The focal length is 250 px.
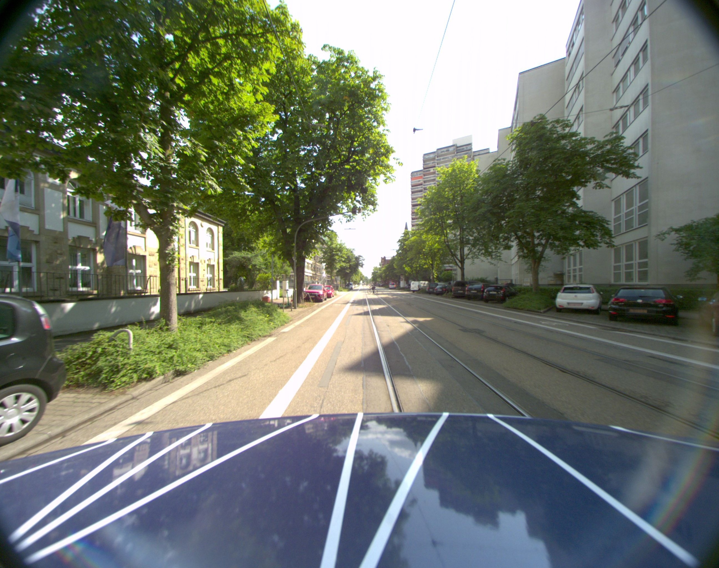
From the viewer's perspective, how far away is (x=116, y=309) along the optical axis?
8.65 m

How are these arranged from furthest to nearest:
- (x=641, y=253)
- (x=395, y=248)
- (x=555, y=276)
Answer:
(x=395, y=248)
(x=555, y=276)
(x=641, y=253)

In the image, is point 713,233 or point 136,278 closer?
point 713,233

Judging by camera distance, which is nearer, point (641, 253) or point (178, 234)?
point (178, 234)

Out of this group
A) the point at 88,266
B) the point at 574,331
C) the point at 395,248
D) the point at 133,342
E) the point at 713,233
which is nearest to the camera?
the point at 133,342

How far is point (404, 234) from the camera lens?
188ft

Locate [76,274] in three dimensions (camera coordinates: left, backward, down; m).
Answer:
(14.63, -13.01, -0.62)

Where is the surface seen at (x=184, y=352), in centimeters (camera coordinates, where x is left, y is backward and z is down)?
(378, -540, 141)

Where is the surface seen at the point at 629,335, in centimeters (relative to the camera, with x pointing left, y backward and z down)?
(-874, -821, 158)

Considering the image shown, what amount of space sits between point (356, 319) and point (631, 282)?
22726mm

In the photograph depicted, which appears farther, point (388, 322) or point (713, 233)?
point (713, 233)

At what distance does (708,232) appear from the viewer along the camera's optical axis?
1176 cm

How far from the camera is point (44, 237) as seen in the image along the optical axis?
11518mm

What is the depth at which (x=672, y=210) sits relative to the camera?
14808 mm

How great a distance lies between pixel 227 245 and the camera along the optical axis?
32.4 meters

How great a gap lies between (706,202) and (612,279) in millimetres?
7260

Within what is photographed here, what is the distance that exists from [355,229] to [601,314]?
85.5 ft

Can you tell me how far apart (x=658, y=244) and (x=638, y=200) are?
356 centimetres

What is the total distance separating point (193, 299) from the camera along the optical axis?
40.9 feet

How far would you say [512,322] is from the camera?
406 inches

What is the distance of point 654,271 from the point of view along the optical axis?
15.2 m

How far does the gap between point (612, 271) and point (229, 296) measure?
28.7 metres

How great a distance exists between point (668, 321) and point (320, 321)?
13095 millimetres
